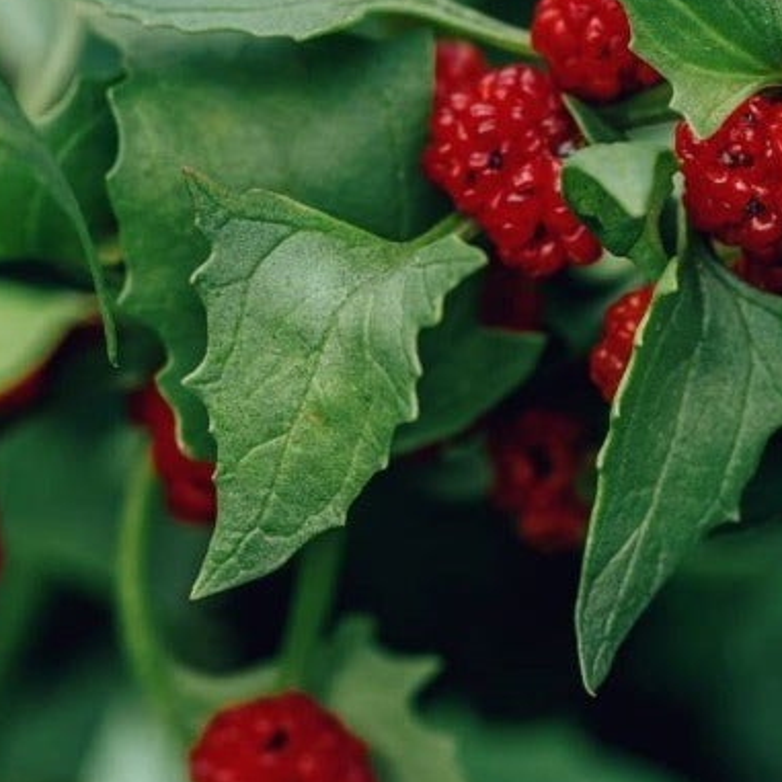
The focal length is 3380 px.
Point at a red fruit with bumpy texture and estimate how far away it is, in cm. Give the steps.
Position in the image: (512, 167)
Edges: (477, 81), (553, 274)
Apparent span = √((553 − 477)² + (274 − 81)²) = 207 px
Physical span ≈ 1.4 cm
Distance from the camera = focal length × physical span ÷ apparent span = 3380 × 1.4 ÷ 207 = 22.9 cm
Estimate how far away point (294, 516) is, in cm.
21.5
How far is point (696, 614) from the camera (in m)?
0.318
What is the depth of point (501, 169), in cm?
22.4
